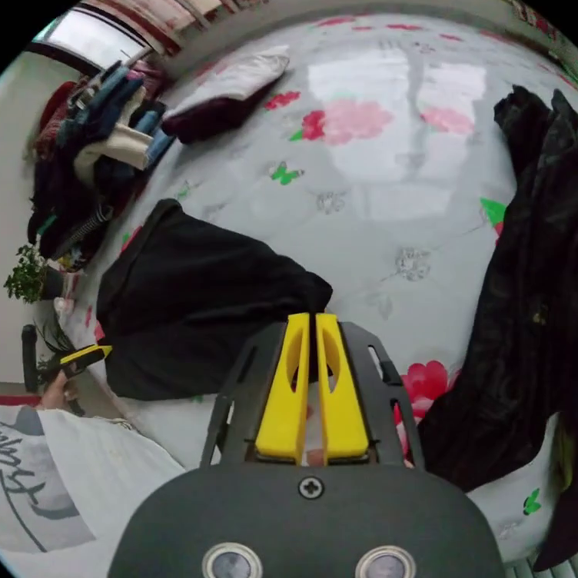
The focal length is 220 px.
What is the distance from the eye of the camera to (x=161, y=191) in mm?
478

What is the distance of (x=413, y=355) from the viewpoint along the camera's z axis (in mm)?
181

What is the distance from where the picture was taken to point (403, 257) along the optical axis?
0.684ft

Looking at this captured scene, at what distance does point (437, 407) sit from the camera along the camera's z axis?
0.502 feet

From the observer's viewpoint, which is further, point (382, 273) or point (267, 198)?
point (267, 198)

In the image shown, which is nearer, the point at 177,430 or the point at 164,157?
the point at 177,430

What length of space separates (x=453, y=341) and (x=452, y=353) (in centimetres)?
1.1

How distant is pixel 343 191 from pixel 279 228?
0.093 metres

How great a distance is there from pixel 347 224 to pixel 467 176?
174mm

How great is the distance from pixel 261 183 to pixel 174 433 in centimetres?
41.8

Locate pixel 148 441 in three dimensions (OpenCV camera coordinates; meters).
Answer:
(-0.262, 0.263, 0.281)

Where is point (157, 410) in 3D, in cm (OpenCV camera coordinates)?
(-23.0, 19.8, 29.6)

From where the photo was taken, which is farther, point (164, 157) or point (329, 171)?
point (164, 157)

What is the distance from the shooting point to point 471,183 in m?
0.193

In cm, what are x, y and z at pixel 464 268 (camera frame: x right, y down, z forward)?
(17.8, -2.7, 17.9)

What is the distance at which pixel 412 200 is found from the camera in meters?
0.219

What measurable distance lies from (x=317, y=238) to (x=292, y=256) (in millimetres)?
36

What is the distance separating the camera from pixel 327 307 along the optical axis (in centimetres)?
23.0

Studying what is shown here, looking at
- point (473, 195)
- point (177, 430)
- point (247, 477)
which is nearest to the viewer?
point (247, 477)

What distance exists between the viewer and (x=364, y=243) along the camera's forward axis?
0.228 m

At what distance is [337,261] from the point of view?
0.770ft

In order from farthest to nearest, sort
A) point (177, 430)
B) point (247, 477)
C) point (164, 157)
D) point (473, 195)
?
1. point (164, 157)
2. point (177, 430)
3. point (473, 195)
4. point (247, 477)

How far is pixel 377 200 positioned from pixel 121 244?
647mm
